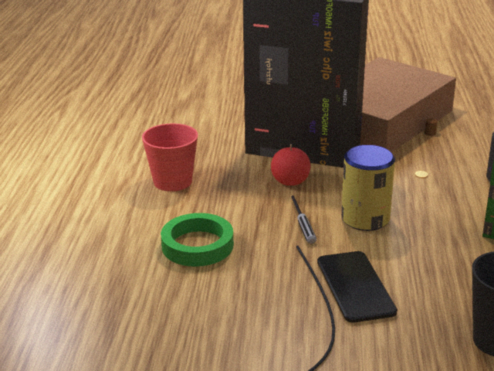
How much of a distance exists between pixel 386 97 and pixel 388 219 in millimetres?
323

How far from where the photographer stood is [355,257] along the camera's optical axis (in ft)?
3.937

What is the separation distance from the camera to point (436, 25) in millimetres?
2065

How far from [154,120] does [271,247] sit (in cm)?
48.4

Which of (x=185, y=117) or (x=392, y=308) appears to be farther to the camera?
(x=185, y=117)

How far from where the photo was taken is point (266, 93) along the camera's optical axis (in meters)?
1.424

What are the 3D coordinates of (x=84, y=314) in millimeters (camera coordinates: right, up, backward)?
(-212, -167, -1110)

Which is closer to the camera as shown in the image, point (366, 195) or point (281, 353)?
point (281, 353)

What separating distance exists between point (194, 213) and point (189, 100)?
0.472 m

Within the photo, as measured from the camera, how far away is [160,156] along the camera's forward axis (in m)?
1.342

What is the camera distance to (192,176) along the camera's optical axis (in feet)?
4.609

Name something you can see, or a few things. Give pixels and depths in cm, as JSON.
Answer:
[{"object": "can", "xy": [367, 187], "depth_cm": 123.3}, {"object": "screwdriver", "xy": [305, 224], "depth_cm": 126.6}]

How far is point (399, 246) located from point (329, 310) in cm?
18.9

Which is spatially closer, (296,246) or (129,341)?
(129,341)

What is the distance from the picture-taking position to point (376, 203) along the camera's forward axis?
4.093ft

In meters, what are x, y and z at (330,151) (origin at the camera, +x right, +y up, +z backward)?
(0.141, 0.058, -1.437)

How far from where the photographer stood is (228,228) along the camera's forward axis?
4.072 feet

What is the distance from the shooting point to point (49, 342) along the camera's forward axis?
3.488ft
